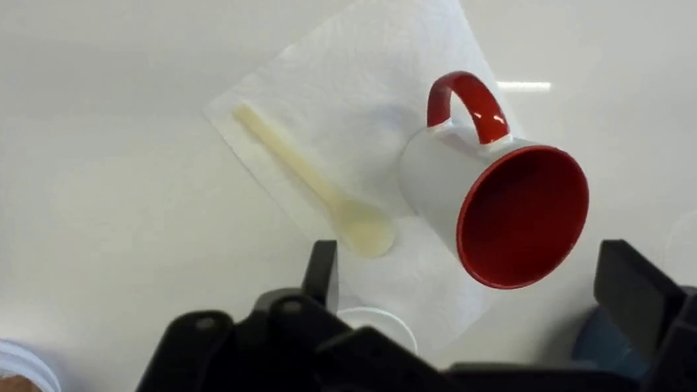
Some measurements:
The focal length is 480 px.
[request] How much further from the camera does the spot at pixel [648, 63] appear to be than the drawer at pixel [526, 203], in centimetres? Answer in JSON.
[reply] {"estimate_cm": null}
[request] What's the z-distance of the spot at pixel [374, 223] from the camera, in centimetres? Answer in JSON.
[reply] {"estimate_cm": 36.2}
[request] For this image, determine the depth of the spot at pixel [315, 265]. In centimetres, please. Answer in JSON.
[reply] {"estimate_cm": 13.9}
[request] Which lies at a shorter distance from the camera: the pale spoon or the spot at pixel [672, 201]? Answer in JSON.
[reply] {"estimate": "pale spoon"}
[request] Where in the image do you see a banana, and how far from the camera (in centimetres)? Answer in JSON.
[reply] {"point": null, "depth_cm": null}
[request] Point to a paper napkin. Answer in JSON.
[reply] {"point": [362, 88]}
